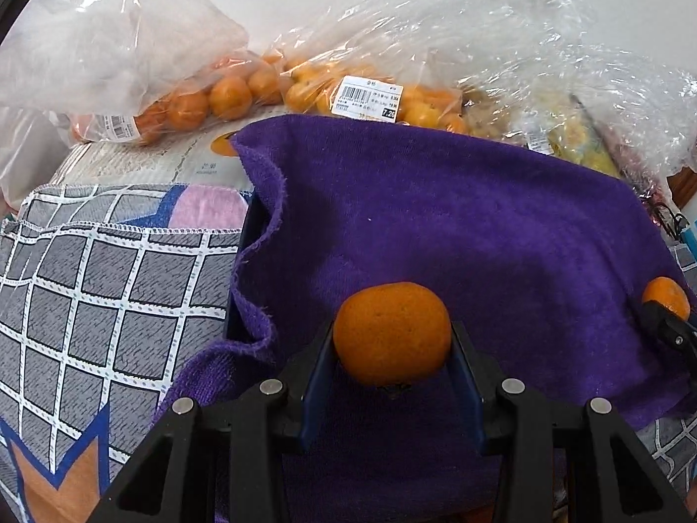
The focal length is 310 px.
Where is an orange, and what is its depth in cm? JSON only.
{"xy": [391, 332], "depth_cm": 9.1}
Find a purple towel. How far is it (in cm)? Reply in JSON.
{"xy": [540, 252], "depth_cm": 19.6}
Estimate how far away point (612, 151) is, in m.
0.249
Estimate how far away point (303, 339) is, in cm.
12.7
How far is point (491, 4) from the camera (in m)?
0.202
